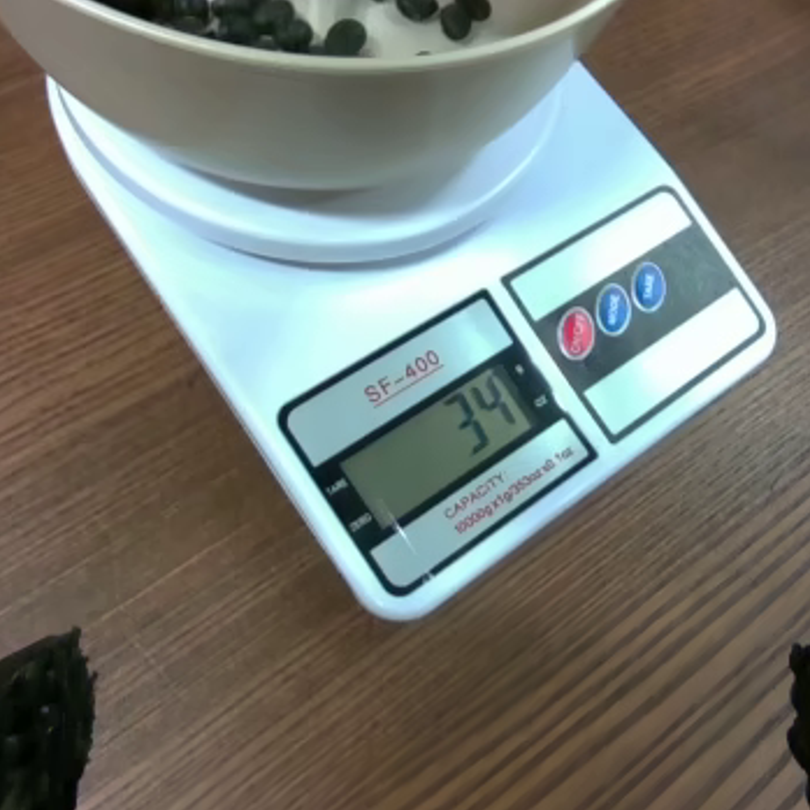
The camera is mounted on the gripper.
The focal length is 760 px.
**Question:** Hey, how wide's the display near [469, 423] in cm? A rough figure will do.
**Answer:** About 2 cm across.

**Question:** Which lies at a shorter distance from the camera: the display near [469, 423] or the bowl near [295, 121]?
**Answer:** It's the bowl.

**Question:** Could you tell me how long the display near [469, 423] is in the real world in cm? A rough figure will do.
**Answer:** My estimate is 5 cm.

